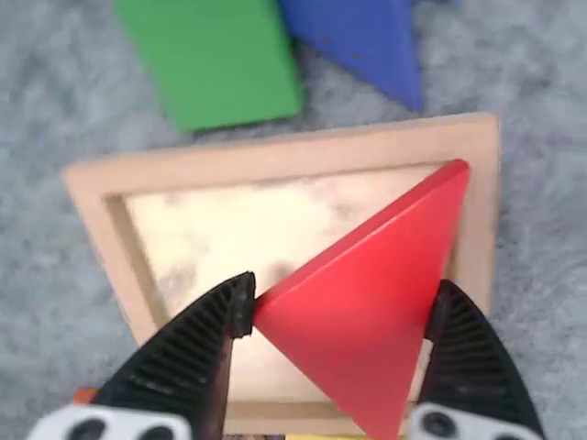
Using depth, how far is the tray at (274, 156) from the red triangle at (385, 267)? 43 mm
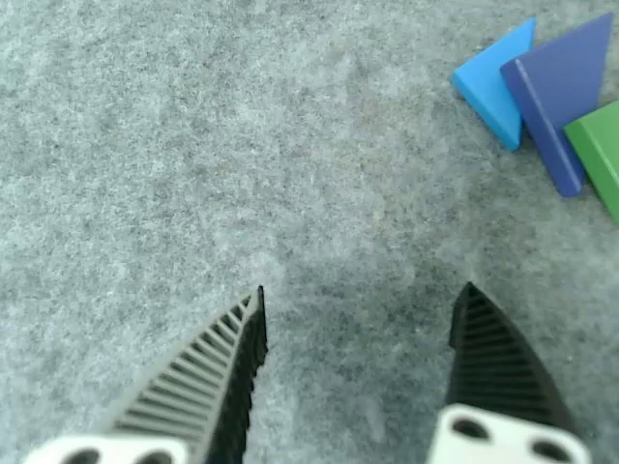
Using depth, how far is the point at (307, 339) from the blue triangle at (495, 81)? 107 mm
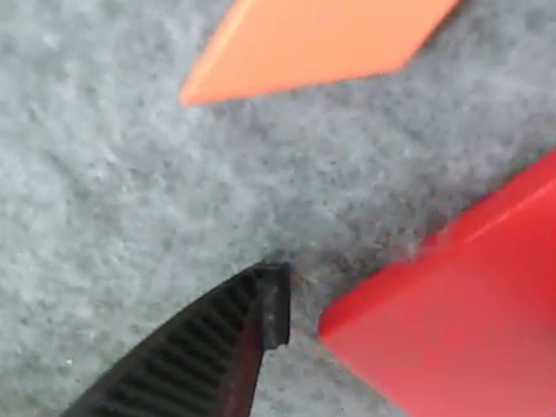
Using depth, how far is the point at (324, 268) from the red triangle at (501, 309)? 35 mm
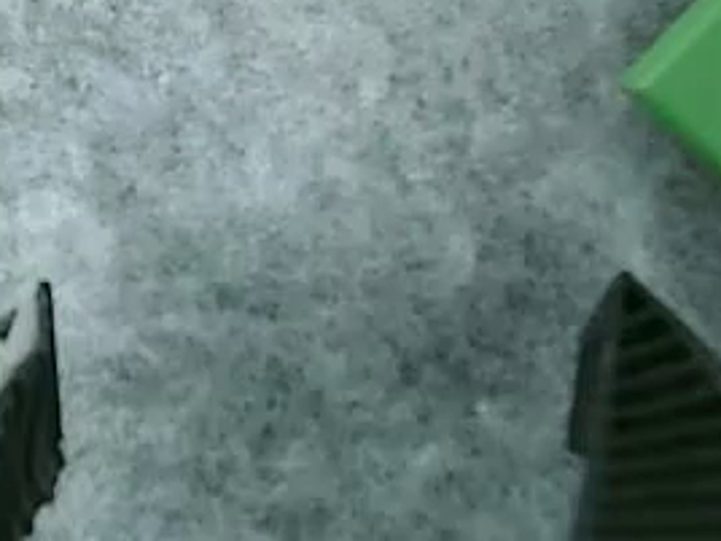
Using depth, how far is the point at (698, 55) from the point at (138, 499)? 72 mm
